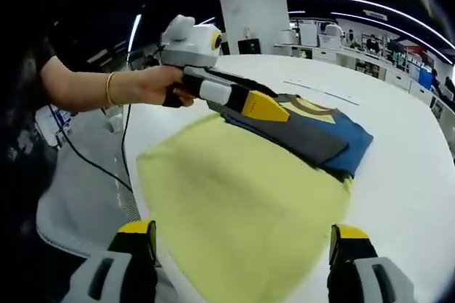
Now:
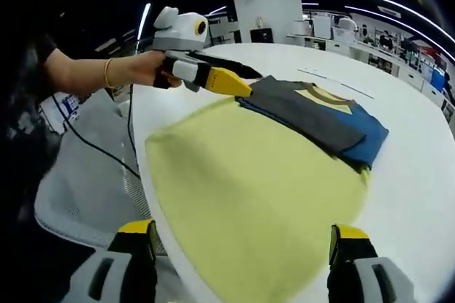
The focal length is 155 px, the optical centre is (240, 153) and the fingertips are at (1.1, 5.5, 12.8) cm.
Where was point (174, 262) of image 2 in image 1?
[168, 274]
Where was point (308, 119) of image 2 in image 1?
[290, 131]
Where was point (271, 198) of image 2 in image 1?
[256, 209]
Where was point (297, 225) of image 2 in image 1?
[283, 233]
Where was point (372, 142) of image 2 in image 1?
[355, 150]
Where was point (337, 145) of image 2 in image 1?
[319, 156]
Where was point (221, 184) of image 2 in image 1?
[210, 197]
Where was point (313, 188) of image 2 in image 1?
[296, 198]
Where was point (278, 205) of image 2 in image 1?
[263, 216]
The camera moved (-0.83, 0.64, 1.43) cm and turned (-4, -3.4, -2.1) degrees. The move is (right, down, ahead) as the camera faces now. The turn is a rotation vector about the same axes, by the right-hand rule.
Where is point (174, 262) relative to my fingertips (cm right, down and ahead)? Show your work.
Match in image 1: (168, 274)
Lens distortion: too large to triangulate
Depth by eye ≈ 13.5 cm
Right of the camera ≈ -7.7 cm
Down from the camera ≈ 12.8 cm
From the fingertips = (right, down, depth) - fingertips = (-7.7, 12.8, 13.5) - (1.1, 5.5, 12.8) = (-8.8, 7.3, 0.7) cm
Between the fingers? no
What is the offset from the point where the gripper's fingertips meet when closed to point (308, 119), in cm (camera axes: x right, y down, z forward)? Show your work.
Match in image 1: (290, 131)
Lens distortion: small
Without the rotation = (290, 131) rotated by (4, 3.4, 2.1) degrees = (302, 121)
Shift in x = 302 - 308 = -6 px, too small to triangulate
Depth by eye ≈ 26.3 cm
Right of the camera ≈ 12.7 cm
Down from the camera ≈ -6.3 cm
From the fingertips = (right, down, depth) - fingertips = (12.7, -6.3, 26.3) - (1.1, 5.5, 12.8) = (11.6, -11.8, 13.5) cm
Between the fingers? no
